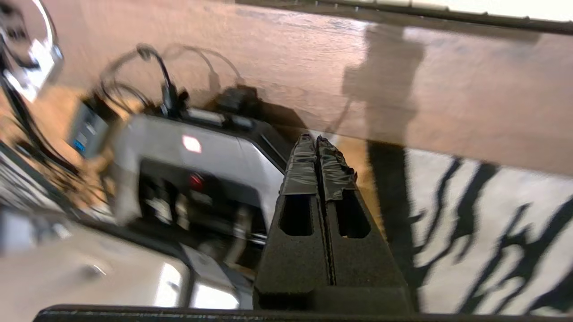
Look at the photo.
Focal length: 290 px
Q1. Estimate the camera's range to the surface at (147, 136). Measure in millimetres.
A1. 535 mm.

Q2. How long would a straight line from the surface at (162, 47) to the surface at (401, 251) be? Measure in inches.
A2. 31.9 in.

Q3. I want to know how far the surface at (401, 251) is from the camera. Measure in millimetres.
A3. 762 mm.

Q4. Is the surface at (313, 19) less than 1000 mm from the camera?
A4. Yep.

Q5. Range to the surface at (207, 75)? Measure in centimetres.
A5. 71.8 cm.

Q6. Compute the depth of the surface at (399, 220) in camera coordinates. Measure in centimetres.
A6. 73.6 cm.

